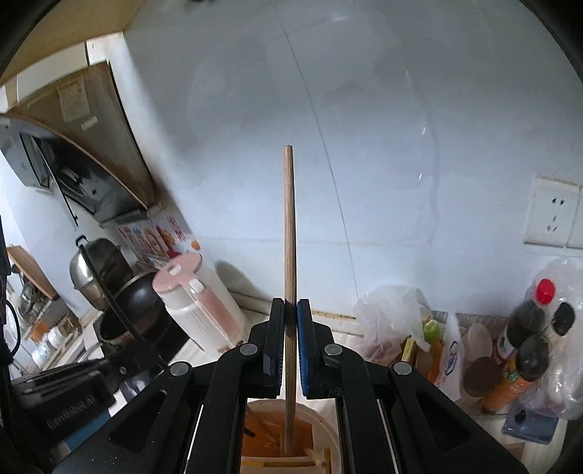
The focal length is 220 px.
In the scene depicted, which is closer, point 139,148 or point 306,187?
point 306,187

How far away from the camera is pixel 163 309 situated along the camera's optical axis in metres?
0.57

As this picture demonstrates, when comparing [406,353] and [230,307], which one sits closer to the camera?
[406,353]

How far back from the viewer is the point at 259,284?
54.1 cm

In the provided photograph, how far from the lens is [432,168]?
21.1 cm

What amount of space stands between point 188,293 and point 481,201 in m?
0.50

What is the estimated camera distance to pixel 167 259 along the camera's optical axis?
785 mm

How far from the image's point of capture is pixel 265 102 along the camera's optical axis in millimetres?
258

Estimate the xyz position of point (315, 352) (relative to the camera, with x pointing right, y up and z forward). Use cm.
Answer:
(0.8, -3.9, 7.7)

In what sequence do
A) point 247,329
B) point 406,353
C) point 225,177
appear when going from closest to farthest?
point 406,353 < point 225,177 < point 247,329

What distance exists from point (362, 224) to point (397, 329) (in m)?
0.17

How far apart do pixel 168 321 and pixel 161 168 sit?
44.0 cm

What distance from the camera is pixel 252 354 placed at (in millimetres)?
74

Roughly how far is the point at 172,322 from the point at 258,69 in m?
0.68

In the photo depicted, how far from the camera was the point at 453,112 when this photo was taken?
16.1cm

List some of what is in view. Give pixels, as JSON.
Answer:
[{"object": "pale wooden chopstick", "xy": [289, 233]}]

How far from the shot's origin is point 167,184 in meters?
0.48

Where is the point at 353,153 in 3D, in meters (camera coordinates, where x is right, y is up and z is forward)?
(0.073, 0.109, 0.250)
